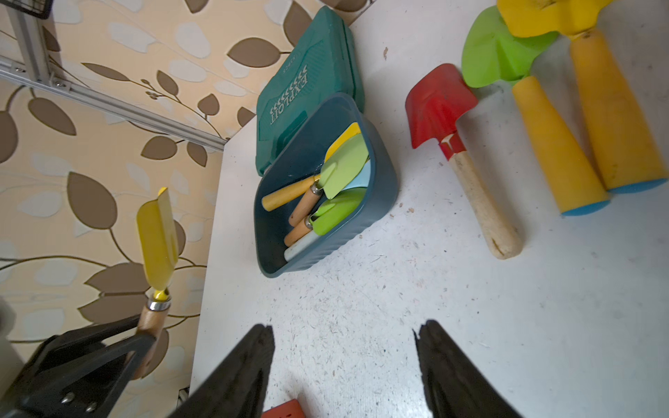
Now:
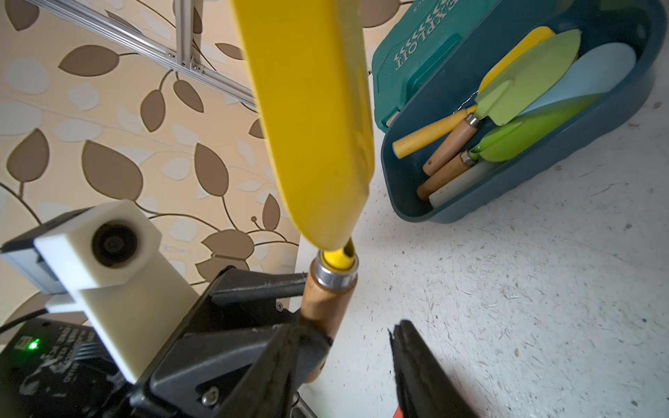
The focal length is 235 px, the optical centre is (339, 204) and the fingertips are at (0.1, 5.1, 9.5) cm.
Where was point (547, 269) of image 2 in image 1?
[351, 312]
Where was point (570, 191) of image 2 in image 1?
[364, 255]
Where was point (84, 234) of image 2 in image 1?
out of view
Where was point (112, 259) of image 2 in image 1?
out of view
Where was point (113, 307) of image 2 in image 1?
out of view
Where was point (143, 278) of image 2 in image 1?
out of view
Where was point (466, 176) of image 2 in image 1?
[307, 238]
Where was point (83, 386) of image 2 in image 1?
out of view
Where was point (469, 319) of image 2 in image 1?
[313, 348]
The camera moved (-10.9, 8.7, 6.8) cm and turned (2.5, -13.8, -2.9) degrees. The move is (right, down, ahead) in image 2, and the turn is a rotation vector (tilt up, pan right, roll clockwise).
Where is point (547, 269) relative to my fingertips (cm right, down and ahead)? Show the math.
Match in image 1: (351, 312)
Lens distortion: small
Without the rotation = (351, 312) rotated by (-2.5, 13.8, 2.9) degrees = (404, 331)
Shift in x = 404 - 547 = -143 px
Pixels from centre = 404 - 339 = 65 px
Depth = (focal length * move right - pixels from centre * move ahead) / shift = (235 * (-10.9) - 65 * 6.8) / (-143) = (-2561.5 - 442) / (-143) = -3003.5 / (-143) = 21.0 cm
Right of the camera ~ 18.7 cm
Down from the camera ~ 5.5 cm
Offset = (right, down, depth) - fingertips = (18.7, 5.5, 21.0) - (0.1, 5.1, 9.5) = (18.6, 0.4, 11.5) cm
Between the fingers? no
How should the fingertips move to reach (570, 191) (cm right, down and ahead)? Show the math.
Match in image 1: (364, 255)
Lens distortion: small
Without the rotation = (364, 255) rotated by (-2.5, 13.8, 2.9) degrees = (421, 272)
Shift in x = 421 - 570 = -149 px
Pixels from centre = 421 - 339 = 82 px
Depth = (focal length * move right - pixels from centre * move ahead) / shift = (235 * (-10.9) - 82 * 6.8) / (-149) = (-2561.5 - 557.6) / (-149) = -3119.1 / (-149) = 20.9 cm
Right of the camera = (x - centre x) * depth / focal length = (570 - 339) * 20.9 / 235 = 20.5 cm
Down from the camera = (y - centre y) * depth / focal length = (191 - 204) * 20.9 / 235 = -1.2 cm
Offset = (right, down, depth) - fingertips = (20.5, -1.2, 20.9) - (0.1, 5.1, 9.5) = (20.4, -6.3, 11.4) cm
Between the fingers? no
